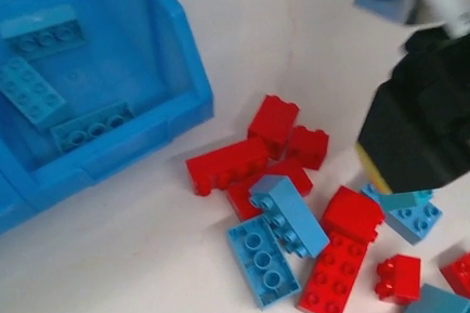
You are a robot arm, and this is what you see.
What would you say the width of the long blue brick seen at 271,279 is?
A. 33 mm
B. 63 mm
A
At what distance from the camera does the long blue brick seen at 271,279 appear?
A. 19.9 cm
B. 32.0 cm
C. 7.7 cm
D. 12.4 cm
B
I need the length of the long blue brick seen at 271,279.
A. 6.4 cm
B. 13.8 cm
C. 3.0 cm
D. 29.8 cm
A
